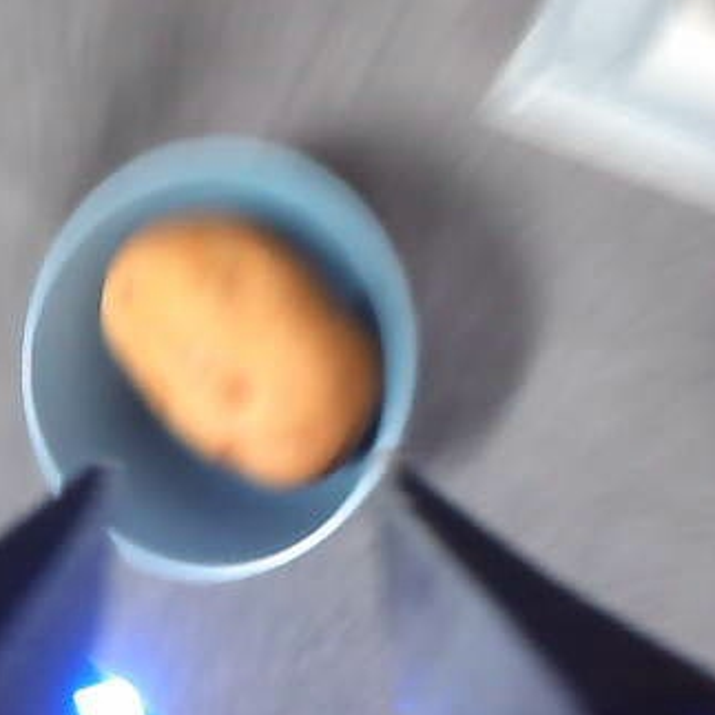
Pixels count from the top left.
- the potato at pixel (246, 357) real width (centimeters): 6.1
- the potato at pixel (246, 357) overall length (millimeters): 91
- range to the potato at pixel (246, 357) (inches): 10.6
